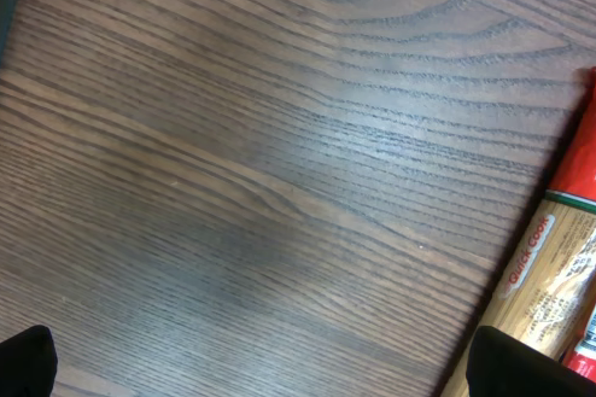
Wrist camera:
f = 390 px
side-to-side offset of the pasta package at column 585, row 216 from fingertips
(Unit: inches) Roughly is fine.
right 6 inches
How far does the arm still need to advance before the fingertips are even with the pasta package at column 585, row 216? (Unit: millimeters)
102 millimeters
